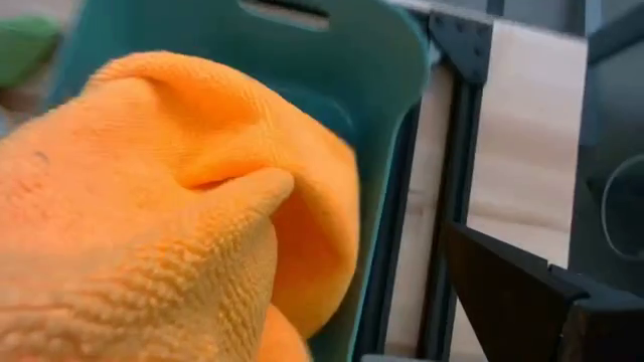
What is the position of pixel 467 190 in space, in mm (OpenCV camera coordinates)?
(126, 8, 297)

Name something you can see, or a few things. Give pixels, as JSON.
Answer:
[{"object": "towel", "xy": [182, 202]}]

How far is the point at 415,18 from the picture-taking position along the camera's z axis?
0.302 meters

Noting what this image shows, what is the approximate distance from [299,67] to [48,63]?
0.215 meters

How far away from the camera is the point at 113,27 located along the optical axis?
18.2 centimetres

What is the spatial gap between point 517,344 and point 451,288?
226mm

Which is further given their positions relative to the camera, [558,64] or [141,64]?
[558,64]

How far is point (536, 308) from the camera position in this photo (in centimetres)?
6.6

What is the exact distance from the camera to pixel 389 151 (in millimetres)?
222

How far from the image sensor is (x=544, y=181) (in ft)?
1.039

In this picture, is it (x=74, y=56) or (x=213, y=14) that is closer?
(x=74, y=56)

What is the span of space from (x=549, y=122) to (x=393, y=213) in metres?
0.188

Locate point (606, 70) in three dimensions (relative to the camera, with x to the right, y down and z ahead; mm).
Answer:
(1053, -422, 1232)

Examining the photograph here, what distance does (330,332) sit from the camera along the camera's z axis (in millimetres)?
224

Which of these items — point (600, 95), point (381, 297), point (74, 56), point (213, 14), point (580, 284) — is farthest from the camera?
point (600, 95)

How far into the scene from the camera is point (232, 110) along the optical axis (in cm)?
11.7

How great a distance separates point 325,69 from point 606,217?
4.370 ft

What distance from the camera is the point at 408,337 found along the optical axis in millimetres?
284
